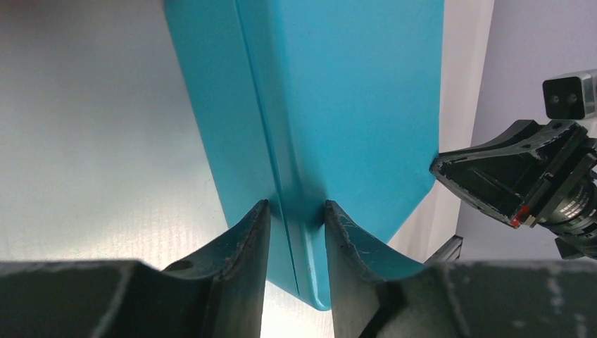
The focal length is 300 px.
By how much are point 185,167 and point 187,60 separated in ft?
0.176

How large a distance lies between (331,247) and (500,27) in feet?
2.300

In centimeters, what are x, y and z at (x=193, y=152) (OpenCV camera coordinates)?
(-5.6, -0.9, 16.0)

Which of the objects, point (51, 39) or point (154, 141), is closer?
point (51, 39)

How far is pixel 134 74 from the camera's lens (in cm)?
13.2

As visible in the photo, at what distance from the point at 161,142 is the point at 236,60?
6.0 cm

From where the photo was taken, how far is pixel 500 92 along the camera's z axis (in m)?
0.620

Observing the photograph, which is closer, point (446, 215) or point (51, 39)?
point (51, 39)

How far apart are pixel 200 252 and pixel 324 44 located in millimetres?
94

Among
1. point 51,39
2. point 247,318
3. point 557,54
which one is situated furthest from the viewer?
point 557,54

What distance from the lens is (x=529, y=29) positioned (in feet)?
1.898

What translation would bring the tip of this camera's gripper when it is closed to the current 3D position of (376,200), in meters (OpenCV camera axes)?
(0.050, 0.001, 0.042)

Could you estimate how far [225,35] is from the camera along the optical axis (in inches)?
4.50

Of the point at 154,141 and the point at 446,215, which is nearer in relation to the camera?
the point at 154,141

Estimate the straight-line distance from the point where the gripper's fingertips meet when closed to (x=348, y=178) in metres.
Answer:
0.031

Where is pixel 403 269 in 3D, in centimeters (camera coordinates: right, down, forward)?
(2.4, 2.3, 7.0)

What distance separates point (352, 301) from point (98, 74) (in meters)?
0.128

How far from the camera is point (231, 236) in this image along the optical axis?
0.317ft

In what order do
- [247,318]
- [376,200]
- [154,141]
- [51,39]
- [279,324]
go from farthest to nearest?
[279,324]
[376,200]
[154,141]
[51,39]
[247,318]

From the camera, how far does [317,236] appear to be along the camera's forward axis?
0.145 m

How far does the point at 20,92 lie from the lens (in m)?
0.106

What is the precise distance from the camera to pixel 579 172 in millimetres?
248

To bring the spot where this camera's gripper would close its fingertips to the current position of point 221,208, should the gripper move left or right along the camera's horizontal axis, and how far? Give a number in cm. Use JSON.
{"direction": "left", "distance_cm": 4.5}

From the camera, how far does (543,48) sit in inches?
22.45

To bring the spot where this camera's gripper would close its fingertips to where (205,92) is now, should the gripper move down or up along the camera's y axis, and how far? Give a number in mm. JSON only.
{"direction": "up", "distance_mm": 54}

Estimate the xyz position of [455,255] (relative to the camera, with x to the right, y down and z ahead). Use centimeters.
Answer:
(35.9, 19.7, 69.3)

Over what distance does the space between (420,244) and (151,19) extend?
1.571ft
